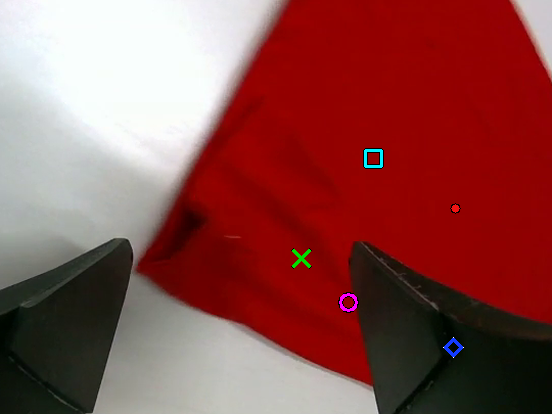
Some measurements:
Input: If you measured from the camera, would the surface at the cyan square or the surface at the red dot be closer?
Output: The surface at the cyan square.
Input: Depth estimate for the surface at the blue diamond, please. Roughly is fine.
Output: 74mm.
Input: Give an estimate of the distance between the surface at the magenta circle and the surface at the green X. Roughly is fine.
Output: 51mm.
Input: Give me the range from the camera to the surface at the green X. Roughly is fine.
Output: 238mm.
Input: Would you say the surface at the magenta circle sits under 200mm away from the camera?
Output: No.
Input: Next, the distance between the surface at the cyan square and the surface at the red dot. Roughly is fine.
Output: 98mm.
